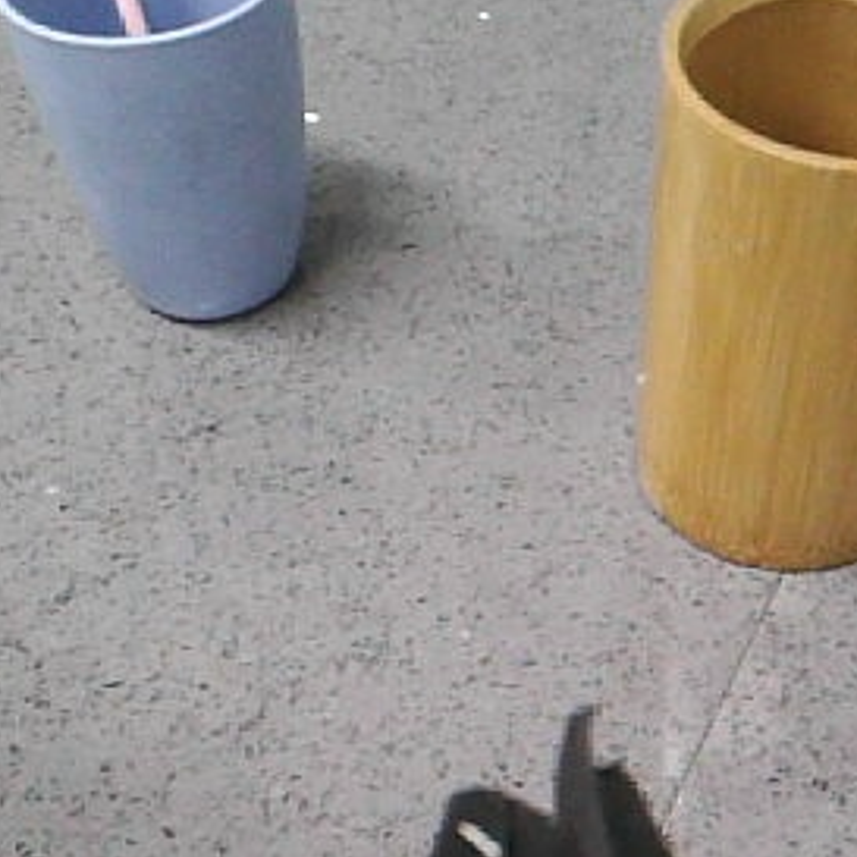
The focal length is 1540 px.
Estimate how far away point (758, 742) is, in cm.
37.0
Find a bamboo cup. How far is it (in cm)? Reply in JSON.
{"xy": [852, 105], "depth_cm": 37.7}
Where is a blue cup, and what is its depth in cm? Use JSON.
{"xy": [174, 123], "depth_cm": 40.3}
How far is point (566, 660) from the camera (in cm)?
38.6
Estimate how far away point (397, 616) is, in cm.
39.7
